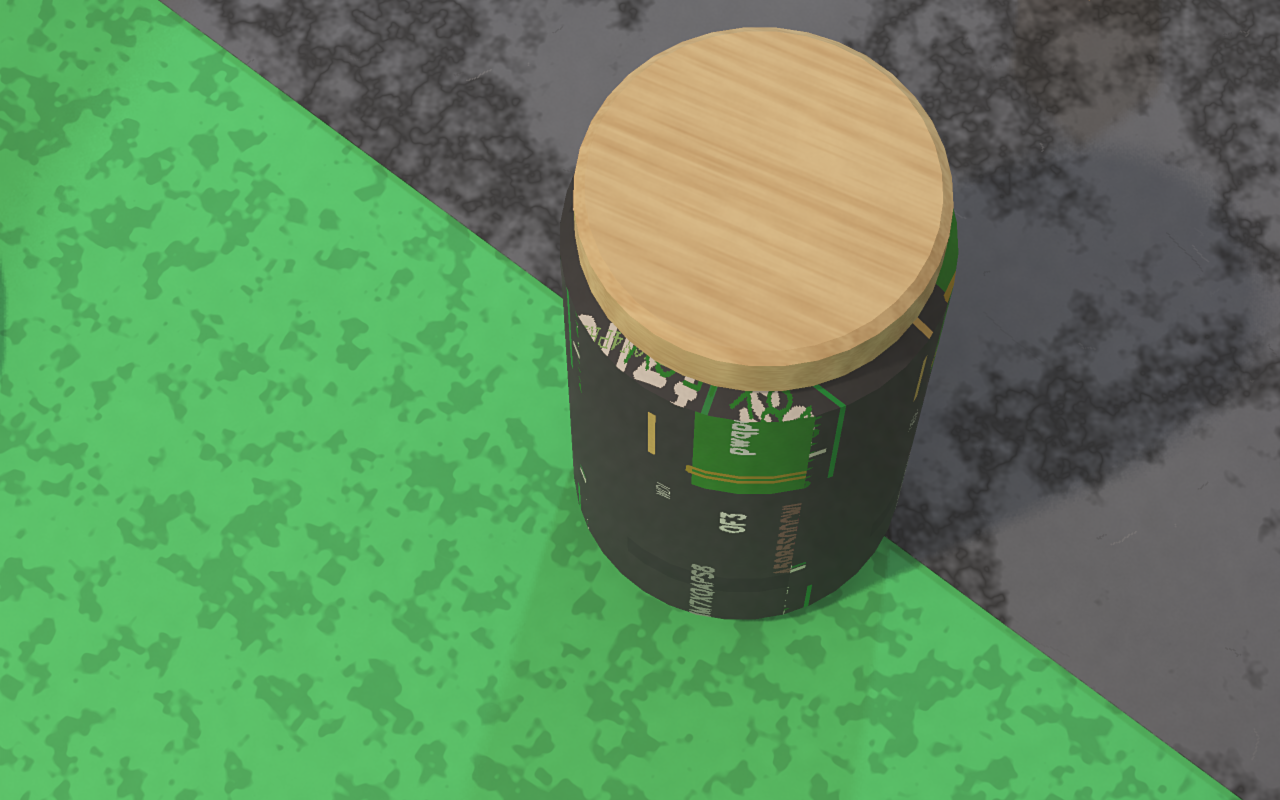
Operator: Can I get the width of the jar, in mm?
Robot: around 69 mm
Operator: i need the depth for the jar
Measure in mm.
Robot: around 449 mm
